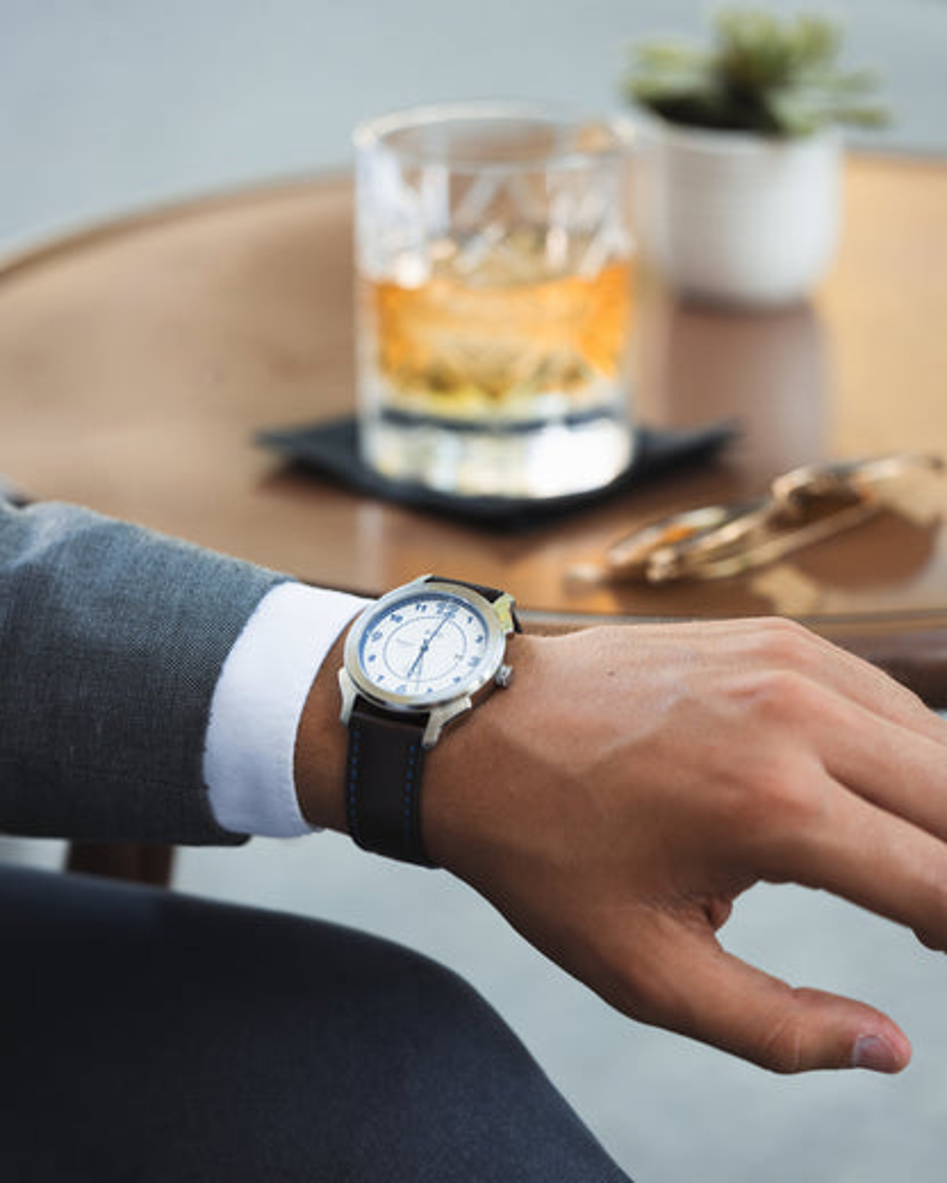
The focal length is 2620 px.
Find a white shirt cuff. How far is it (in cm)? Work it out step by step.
Position in the image: (269, 708)
Edge pixels: (235, 831), (301, 585)
Size in pixels = √((301 - 235)² + (831 - 585)²) = 255 px
Actual size ≈ 6.0 cm
Depth = focal length · actual size / size in pixels = 2620 · 6.0 / 255 = 61.6 cm
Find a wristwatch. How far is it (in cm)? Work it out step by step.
Position in the image: (413, 697)
Edge pixels: (360, 845), (456, 581)
Size in pixels = √((456 - 360)² + (845 - 581)²) = 281 px
Actual size ≈ 6.5 cm
Depth = focal length · actual size / size in pixels = 2620 · 6.5 / 281 = 60.6 cm
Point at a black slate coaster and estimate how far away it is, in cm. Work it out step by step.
Position in the image: (486, 510)
Edge pixels: (258, 442), (713, 456)
Size in pixels = √((713 - 258)² + (456 - 442)²) = 455 px
Actual size ≈ 13.8 cm
Depth = focal length · actual size / size in pixels = 2620 · 13.8 / 455 = 79.5 cm
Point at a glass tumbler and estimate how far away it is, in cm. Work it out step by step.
Position in the image: (492, 299)
Edge pixels: (483, 103), (506, 494)
Size in pixels = √((506 - 483)² + (494 - 103)²) = 392 px
Actual size ≈ 12.0 cm
Depth = focal length · actual size / size in pixels = 2620 · 12.0 / 392 = 80.2 cm
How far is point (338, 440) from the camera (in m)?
0.807
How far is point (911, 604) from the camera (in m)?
0.708
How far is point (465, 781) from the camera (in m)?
0.588
